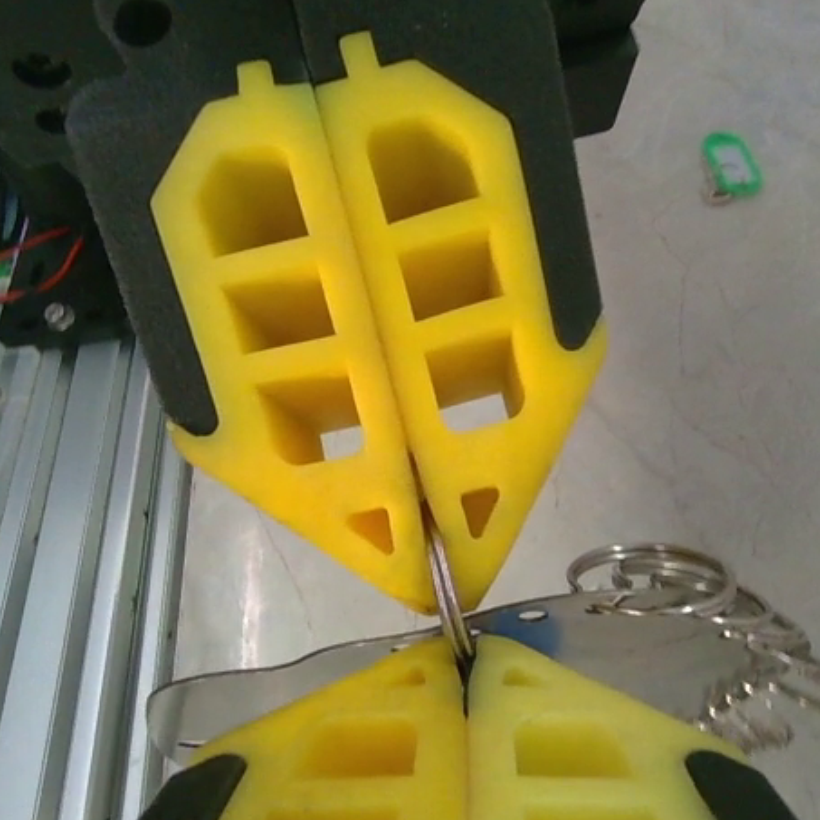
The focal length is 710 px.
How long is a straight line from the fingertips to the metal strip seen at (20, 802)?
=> 24.2 cm
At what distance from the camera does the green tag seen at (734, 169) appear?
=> 36.5 cm
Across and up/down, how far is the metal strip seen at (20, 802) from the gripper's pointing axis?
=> Left 15.4 cm; down 16.1 cm
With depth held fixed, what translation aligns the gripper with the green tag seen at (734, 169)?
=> Right 14.2 cm; up 2.3 cm
